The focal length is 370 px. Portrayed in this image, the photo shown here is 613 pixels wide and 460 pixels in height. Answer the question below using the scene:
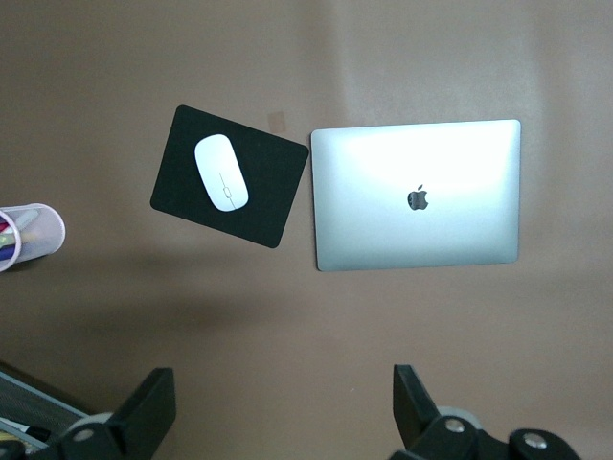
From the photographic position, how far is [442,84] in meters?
0.53

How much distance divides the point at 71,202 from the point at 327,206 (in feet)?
1.29

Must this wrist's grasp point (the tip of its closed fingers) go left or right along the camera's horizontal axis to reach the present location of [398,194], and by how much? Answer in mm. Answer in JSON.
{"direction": "right", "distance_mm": 142}

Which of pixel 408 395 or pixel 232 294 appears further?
pixel 232 294

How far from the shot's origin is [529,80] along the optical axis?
52.8cm

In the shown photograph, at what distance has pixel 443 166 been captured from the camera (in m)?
0.54

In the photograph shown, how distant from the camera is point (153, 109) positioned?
21.46 inches

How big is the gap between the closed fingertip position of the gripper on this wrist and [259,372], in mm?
467

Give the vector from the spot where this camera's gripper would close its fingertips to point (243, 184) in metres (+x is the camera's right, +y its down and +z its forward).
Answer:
(-0.085, -0.134, 0.376)

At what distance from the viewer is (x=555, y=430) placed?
1.968 feet

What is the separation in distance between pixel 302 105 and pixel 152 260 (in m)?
0.33

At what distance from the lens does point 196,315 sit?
58.7 cm

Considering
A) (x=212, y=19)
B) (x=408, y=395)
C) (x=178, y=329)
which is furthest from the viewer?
(x=178, y=329)

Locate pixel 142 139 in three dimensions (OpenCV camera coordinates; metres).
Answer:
(-0.250, -0.141, 0.551)

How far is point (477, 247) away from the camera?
557mm

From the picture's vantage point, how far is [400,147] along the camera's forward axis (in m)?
0.54

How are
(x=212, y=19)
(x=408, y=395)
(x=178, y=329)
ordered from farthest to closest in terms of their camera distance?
1. (x=178, y=329)
2. (x=212, y=19)
3. (x=408, y=395)

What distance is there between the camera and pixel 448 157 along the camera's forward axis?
1.772 ft

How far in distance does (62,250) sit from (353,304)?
46.4 cm

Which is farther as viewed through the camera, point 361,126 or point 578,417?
point 578,417

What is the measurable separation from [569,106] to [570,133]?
3.8cm

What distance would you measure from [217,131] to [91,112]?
19.2cm

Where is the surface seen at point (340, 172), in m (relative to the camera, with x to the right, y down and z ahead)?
(0.045, -0.091, 0.545)

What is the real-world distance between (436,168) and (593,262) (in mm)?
285

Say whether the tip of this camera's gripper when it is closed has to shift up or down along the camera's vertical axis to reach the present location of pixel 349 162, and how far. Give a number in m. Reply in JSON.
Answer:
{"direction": "up", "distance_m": 0.167}

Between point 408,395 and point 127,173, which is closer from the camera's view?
point 408,395

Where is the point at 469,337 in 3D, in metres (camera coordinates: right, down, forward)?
(0.253, 0.163, 0.582)
